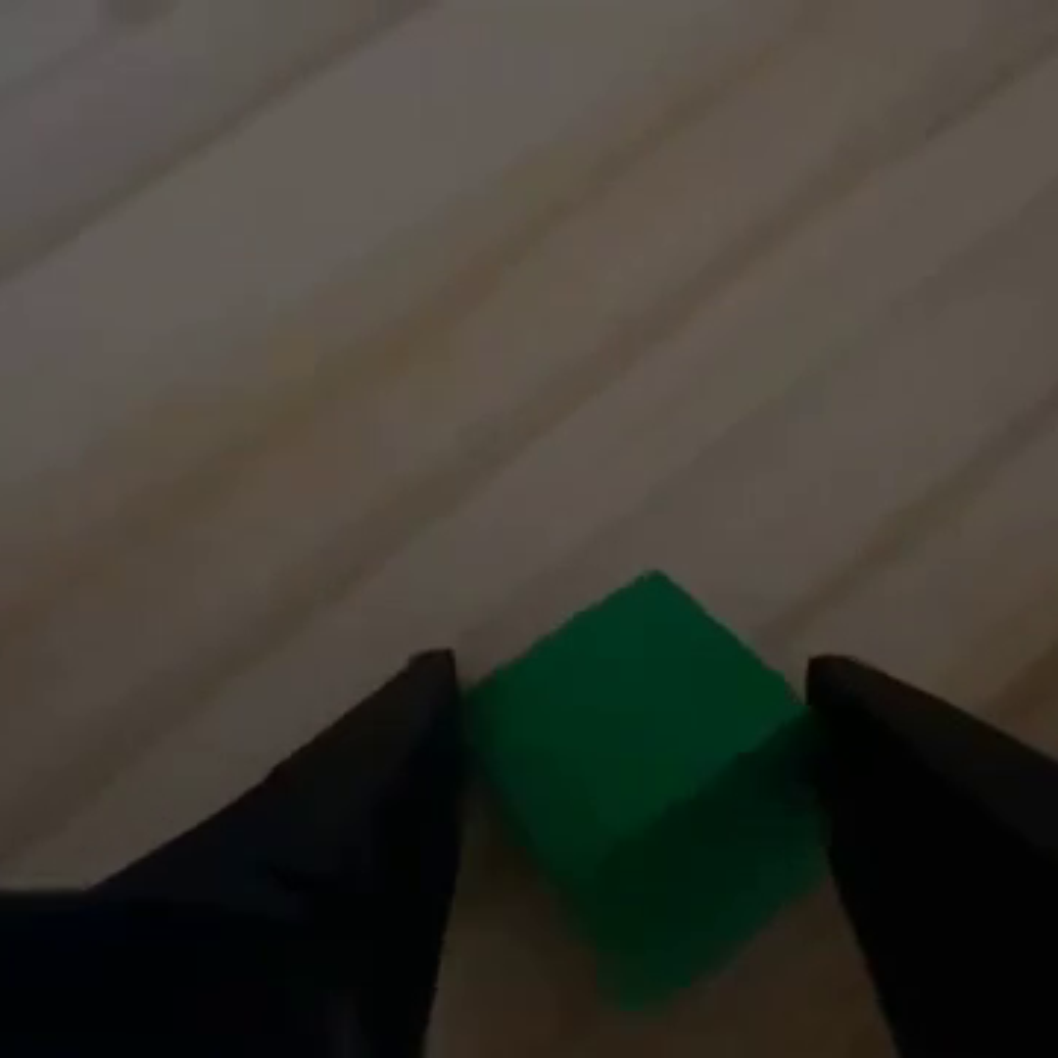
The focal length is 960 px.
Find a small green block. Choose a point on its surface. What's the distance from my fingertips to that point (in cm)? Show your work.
Where the fingertips would meet: at (644, 704), depth ≈ 11.0 cm
Small green block: at (639, 724), depth ≈ 9.2 cm
Forward = object depth - fingertip depth = 9.2 - 11.0 = -1.8 cm
Right of the fingertips ≈ -0.2 cm
Down from the fingertips ≈ -0.1 cm
Straight-line distance = sqrt(forward^2 + right^2 + down^2) = sqrt((-1.8)^2 + (-0.2)^2 + (-0.1)^2) = 1.8 cm
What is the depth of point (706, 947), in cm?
9.3
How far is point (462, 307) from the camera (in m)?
0.101
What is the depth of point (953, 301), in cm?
10.5
